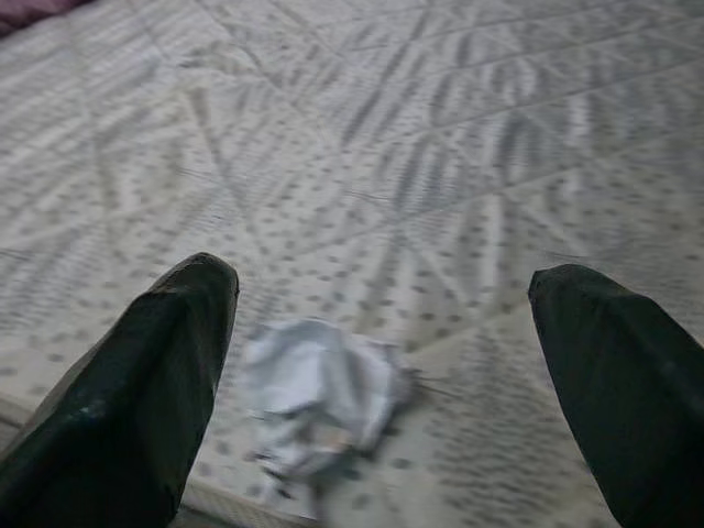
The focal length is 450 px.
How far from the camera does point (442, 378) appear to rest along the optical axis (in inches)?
9.32

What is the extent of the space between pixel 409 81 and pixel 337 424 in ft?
1.241

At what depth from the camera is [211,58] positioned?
528 millimetres

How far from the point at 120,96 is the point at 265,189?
0.802 feet

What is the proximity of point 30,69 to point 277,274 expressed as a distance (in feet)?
1.531

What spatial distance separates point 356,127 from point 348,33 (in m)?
0.229

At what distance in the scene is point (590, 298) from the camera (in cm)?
7.9

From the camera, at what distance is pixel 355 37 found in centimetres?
55.3

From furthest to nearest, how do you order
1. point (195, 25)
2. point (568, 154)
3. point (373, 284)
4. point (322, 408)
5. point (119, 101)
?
point (195, 25), point (119, 101), point (568, 154), point (373, 284), point (322, 408)

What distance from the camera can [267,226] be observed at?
1.054 ft

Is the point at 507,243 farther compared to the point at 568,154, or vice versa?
the point at 568,154

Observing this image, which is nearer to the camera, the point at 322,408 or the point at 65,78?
the point at 322,408

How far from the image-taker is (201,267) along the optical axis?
8.8cm

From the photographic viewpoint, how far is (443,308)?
0.268m

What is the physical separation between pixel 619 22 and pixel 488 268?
497mm

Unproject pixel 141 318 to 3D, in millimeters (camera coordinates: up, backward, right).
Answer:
(-8, -67, -31)

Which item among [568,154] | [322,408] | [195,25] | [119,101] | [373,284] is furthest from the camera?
[195,25]

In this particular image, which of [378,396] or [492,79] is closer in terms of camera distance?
[378,396]

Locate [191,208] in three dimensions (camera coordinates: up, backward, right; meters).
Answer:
(0.040, -0.338, -0.120)

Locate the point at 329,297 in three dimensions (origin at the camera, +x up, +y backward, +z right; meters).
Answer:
(-0.022, -0.276, -0.013)

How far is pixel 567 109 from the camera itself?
0.425 m

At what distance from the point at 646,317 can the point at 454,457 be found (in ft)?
0.531

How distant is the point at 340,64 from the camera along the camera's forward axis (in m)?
0.502
